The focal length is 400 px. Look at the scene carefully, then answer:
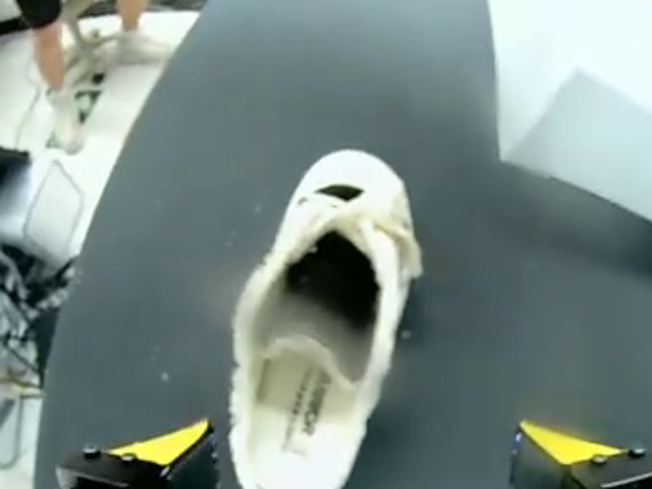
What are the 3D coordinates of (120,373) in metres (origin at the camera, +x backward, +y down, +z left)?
(-0.268, 0.092, 0.159)

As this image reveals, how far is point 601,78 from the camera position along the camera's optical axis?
246 millimetres

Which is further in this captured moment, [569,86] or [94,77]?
[94,77]

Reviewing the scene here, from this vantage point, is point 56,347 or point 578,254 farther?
point 578,254

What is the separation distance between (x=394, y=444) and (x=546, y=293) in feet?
0.625

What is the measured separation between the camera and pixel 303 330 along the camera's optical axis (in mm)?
229

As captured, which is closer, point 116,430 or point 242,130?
point 116,430

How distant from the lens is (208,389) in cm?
27.0

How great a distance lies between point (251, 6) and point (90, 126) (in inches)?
43.71

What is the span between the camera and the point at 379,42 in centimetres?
43.3

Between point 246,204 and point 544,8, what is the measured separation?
35.0 cm

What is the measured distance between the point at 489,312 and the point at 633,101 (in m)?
0.225

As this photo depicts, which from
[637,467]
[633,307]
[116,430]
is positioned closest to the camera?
[637,467]

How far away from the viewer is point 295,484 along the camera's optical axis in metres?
0.222

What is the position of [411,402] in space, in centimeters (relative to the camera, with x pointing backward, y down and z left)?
(-27.7, 11.6, -6.2)

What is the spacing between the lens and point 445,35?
45.4 cm

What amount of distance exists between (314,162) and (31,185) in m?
0.837

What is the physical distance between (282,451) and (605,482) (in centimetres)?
22.1

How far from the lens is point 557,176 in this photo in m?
0.366

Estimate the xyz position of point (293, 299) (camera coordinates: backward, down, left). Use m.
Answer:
(-0.236, 0.032, 0.019)

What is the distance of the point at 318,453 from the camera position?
0.235 meters

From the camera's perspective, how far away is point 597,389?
28.8 centimetres

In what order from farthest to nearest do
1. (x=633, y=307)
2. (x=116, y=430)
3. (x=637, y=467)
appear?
(x=633, y=307) > (x=116, y=430) > (x=637, y=467)
